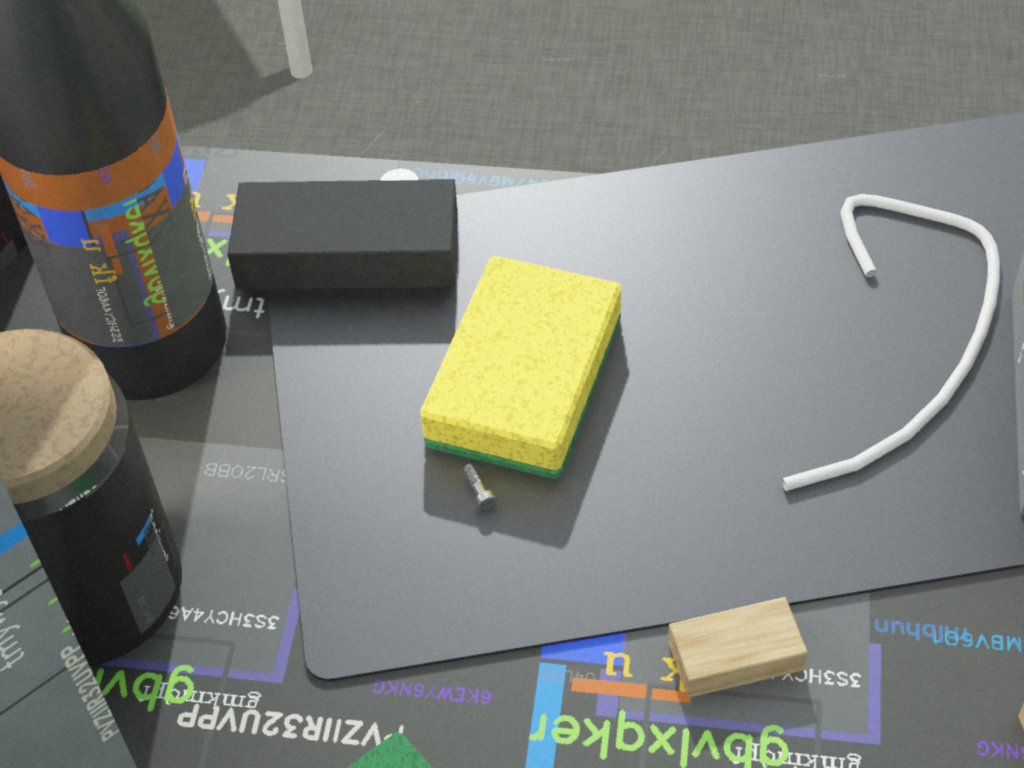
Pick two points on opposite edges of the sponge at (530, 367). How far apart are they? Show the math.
True size ≈ 6.9 cm
Edges: (453, 338), (592, 391)
Size in the image = sqrt((592 - 453)^2 + (391 - 338)^2) = 149 px
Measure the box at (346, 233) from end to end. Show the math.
True size ≈ 11.0 cm
Edges: (230, 235), (456, 232)
Size in the image = sqrt((456 - 230)^2 + (235 - 232)^2) = 226 px
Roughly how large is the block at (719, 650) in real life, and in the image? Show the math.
True size ≈ 5.3 cm
Edges: (675, 661), (799, 632)
Size in the image = sqrt((799 - 675)^2 + (661 - 632)^2) = 127 px
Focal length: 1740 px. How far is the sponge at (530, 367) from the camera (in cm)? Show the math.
Depth = focal length * true size / size in the image = 1740 * 6.9 / 149 = 80.6 cm
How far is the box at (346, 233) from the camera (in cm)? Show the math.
Depth = focal length * true size / size in the image = 1740 * 11.0 / 226 = 84.7 cm
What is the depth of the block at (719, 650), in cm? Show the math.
Depth = focal length * true size / size in the image = 1740 * 5.3 / 127 = 72.6 cm
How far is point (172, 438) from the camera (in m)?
0.811
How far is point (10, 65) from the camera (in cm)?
67.2
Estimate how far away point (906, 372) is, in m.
0.815
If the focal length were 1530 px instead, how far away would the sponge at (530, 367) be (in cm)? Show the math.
Depth = focal length * true size / size in the image = 1530 * 6.9 / 149 = 70.9 cm
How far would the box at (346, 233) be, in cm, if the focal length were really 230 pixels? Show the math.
Depth = focal length * true size / size in the image = 230 * 11.0 / 226 = 11.2 cm
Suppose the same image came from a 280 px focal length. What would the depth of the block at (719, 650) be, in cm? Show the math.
Depth = focal length * true size / size in the image = 280 * 5.3 / 127 = 11.7 cm
